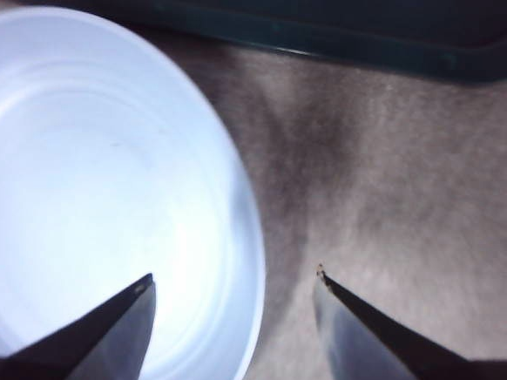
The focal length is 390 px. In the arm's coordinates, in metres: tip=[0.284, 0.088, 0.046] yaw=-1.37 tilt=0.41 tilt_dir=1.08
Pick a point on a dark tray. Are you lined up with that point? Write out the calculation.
Dark tray: pixel (359, 36)
Going straight down, the gripper lands at: (255, 265)
Gap right in the picture ~ 0.036 m
Gap up in the picture ~ 0.087 m
Picture right, in the arm's axes = (cos(yaw), sin(yaw)) = (cos(-1.37), sin(-1.37)) = (0.199, -0.980)
Picture up, in the arm's axes = (-sin(yaw), cos(yaw)) = (0.980, 0.199)
Move = gap right * picture right + gap up * picture up = 0.036 * (0.199, -0.980) + 0.087 * (0.980, 0.199) = (0.092, -0.018) m
Target = tip + move = (0.284, 0.088) + (0.092, -0.018) = (0.376, 0.070) m
Length of the move = sqrt(0.092**2 + (-0.018)**2) = 0.094 m
Lined up (within 0.02 m)? 0.094 >= 0.02, so no
